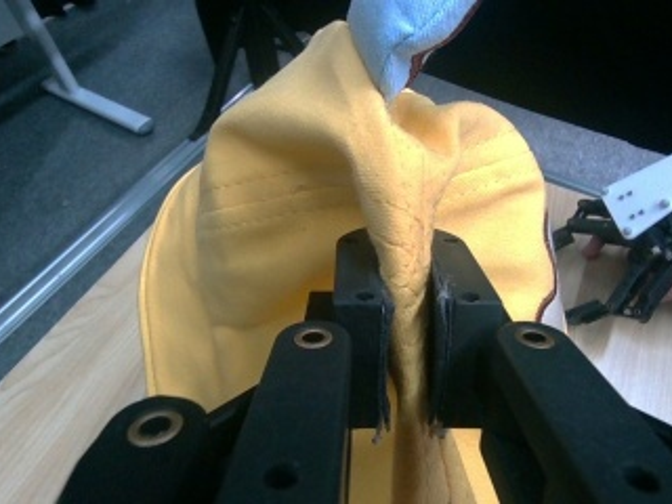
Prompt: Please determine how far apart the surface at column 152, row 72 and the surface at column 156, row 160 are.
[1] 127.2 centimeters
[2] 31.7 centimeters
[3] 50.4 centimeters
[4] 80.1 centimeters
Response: [3] 50.4 centimeters

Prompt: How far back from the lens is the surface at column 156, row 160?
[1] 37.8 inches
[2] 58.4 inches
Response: [2] 58.4 inches

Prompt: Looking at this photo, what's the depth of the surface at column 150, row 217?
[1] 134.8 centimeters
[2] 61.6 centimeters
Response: [1] 134.8 centimeters

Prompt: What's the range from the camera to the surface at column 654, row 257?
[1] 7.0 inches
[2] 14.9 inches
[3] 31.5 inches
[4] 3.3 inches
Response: [2] 14.9 inches

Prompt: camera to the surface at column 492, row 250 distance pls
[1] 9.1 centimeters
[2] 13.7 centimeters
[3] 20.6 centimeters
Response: [2] 13.7 centimeters

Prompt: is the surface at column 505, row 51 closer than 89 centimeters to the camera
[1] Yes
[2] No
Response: [2] No

